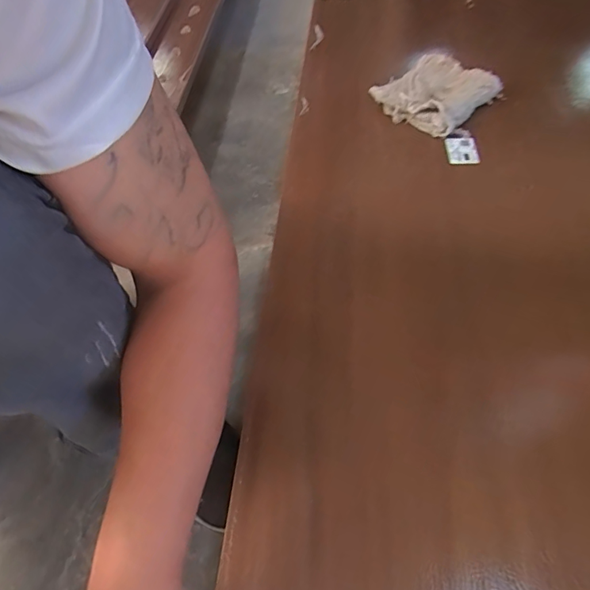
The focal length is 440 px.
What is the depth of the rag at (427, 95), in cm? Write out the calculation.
Endpoints: (368, 92), (502, 84)
Real span ≈ 22.5 cm
Span in the image = √((502 − 368)² + (92 − 84)²) = 134 px
Depth = focal length × real span ÷ span in the image = 440 × 22.5 ÷ 134 = 73.9 cm
